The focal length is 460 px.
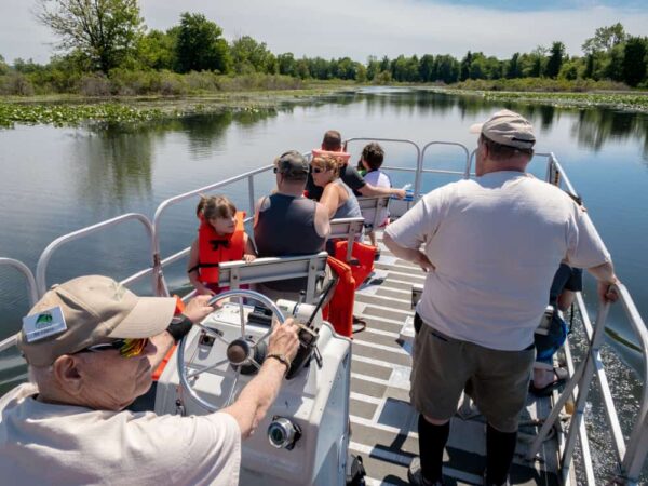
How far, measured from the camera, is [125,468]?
1039mm

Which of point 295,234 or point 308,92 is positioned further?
point 308,92

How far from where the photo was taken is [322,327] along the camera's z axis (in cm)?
199

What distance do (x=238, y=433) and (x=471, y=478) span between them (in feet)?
6.16

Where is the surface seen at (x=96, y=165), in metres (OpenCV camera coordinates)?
(-7.65, -2.60, 15.62)

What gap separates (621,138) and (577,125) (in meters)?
6.18

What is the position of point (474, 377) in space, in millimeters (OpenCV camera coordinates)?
(686, 613, 2115)

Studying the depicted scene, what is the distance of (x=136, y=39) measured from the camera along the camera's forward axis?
47344mm

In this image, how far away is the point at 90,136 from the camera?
66.9 feet

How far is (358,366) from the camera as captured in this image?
12.0 feet

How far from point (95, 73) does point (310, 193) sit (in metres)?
45.7

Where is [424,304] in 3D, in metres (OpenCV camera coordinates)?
(0.46, 0.28, 2.13)

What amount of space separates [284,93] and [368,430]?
57.3m

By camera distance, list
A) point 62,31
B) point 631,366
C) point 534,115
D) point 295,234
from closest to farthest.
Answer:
1. point 295,234
2. point 631,366
3. point 534,115
4. point 62,31

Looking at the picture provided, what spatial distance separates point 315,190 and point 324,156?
1.49 feet

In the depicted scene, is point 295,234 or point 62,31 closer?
point 295,234

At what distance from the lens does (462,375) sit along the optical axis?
80.5 inches

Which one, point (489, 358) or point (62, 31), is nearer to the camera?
point (489, 358)

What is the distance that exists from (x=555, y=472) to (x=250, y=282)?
6.86 feet

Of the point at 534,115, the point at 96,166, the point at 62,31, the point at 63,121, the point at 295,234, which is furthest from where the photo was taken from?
the point at 62,31

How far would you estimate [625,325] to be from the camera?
6730mm

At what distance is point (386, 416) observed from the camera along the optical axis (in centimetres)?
308

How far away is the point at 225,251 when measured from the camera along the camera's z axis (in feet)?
11.1
